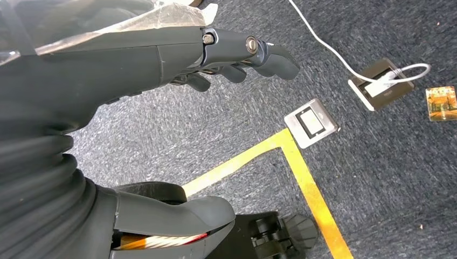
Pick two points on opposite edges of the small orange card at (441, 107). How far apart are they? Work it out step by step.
True size: about 9.2 cm
Opposite edges: (440, 86), (443, 121)
Size in the image = sqrt((443 - 440)^2 + (121 - 86)^2) = 35 px
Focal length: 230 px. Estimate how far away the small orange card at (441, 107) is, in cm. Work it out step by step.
Distance from the camera = focal length * true size / size in the image = 230 * 9.2 / 35 = 60.5 cm
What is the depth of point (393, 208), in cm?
55.4
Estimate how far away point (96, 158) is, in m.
1.087
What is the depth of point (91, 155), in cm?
111.1
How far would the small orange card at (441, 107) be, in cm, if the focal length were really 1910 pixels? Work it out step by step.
Distance from the camera = focal length * true size / size in the image = 1910 * 9.2 / 35 = 502.1 cm
